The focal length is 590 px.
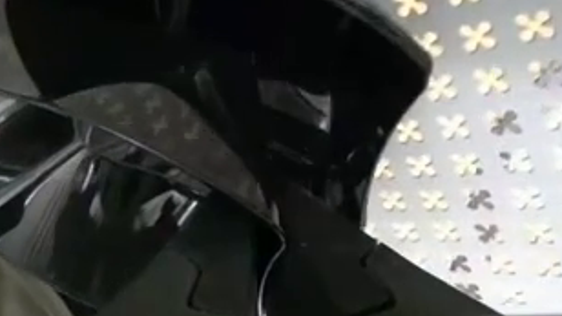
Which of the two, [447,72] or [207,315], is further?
[447,72]

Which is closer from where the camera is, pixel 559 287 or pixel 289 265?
pixel 289 265

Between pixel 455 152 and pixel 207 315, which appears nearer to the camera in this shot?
pixel 207 315

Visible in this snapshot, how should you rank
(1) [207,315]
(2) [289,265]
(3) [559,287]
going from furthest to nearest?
(3) [559,287] → (2) [289,265] → (1) [207,315]

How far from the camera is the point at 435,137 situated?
15.2cm

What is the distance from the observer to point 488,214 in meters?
0.160

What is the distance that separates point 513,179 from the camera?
0.494ft

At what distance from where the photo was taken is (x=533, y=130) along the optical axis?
0.140 m

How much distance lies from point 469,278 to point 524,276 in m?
0.014

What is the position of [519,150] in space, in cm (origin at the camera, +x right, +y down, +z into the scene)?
(5.4, -0.2, 14.5)

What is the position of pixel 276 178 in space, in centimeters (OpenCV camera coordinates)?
(-0.1, 0.3, 10.3)

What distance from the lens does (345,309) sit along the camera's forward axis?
0.065m

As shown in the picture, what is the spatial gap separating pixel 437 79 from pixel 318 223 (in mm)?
70

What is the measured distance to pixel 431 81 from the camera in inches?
5.59

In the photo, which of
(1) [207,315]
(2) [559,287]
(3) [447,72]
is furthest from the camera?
(2) [559,287]

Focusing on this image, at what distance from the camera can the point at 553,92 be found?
133 millimetres

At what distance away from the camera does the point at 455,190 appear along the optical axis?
16.0 centimetres

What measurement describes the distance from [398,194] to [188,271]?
10.8cm

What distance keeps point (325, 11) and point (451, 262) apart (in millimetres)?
82

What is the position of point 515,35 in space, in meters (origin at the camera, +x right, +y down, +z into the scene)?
(0.048, -0.026, 0.128)

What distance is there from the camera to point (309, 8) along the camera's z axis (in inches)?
5.35

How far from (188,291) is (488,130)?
3.98 inches
